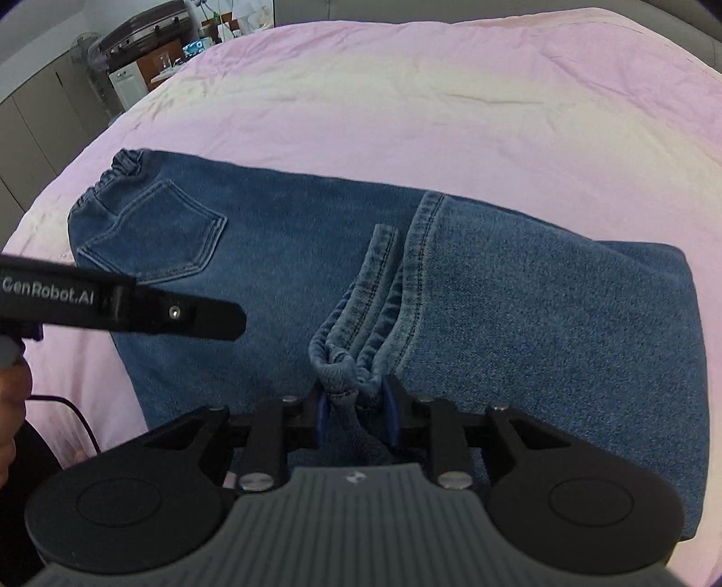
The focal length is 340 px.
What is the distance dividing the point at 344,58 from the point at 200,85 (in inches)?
15.12

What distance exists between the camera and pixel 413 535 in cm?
4.4

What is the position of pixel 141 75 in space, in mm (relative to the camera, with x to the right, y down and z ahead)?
(-1159, -1218, 1192)

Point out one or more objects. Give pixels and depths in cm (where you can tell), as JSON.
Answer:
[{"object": "pink bed sheet", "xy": [406, 100], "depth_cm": 40.6}, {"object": "black cable", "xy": [81, 419]}, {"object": "bunched leg hems", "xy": [361, 334]}]

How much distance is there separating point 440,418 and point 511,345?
0.306 ft

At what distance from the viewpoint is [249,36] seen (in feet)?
2.22

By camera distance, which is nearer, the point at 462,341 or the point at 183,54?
the point at 462,341

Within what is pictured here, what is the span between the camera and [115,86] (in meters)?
1.35

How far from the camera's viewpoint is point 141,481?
0.159 feet

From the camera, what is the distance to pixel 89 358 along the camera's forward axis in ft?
0.78

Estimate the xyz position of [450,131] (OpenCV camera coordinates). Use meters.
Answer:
(0.106, -0.201, 0.344)

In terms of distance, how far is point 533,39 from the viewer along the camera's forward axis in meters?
0.51

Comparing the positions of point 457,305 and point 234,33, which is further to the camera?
point 234,33

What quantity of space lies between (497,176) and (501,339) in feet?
0.66

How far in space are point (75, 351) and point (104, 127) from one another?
2.97 m

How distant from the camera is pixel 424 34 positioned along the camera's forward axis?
576mm

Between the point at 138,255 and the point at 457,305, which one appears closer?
the point at 457,305

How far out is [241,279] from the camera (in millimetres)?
236
